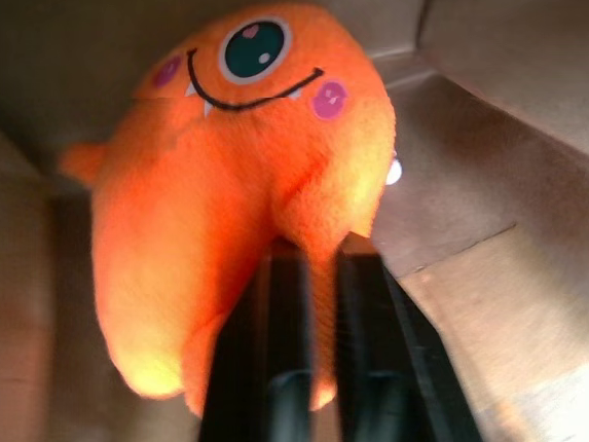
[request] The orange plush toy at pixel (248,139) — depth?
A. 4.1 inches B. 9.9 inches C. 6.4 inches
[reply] A. 4.1 inches
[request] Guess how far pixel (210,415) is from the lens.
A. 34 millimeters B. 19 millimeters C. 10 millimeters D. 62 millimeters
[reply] D. 62 millimeters
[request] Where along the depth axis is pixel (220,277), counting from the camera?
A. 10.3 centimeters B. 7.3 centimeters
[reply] A. 10.3 centimeters
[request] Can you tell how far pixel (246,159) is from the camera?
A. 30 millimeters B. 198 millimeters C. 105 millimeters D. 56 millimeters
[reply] C. 105 millimeters
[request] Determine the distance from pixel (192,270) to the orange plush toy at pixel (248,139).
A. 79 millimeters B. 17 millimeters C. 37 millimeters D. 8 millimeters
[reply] C. 37 millimeters
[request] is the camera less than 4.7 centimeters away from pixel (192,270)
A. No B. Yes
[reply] A. No
